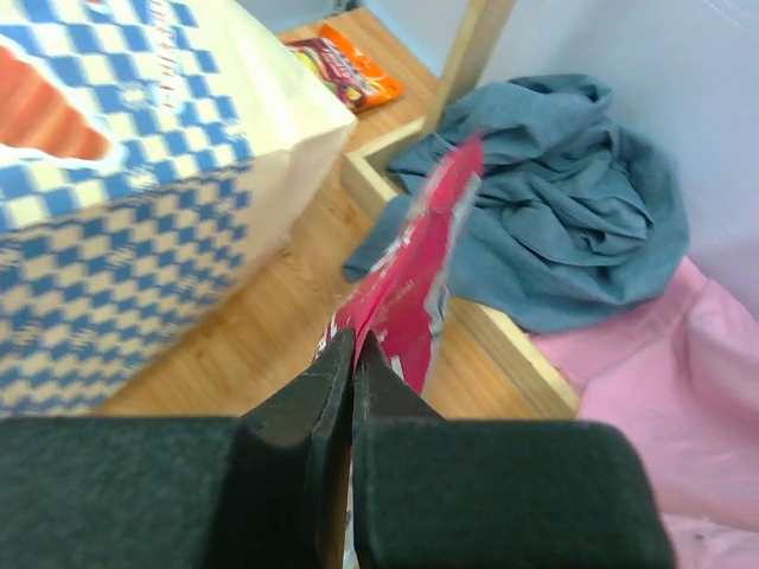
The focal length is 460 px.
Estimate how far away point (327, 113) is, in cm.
28.7
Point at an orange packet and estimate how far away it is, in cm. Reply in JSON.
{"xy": [349, 71], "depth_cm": 56.4}
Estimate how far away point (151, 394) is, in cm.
38.5
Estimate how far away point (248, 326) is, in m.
0.428
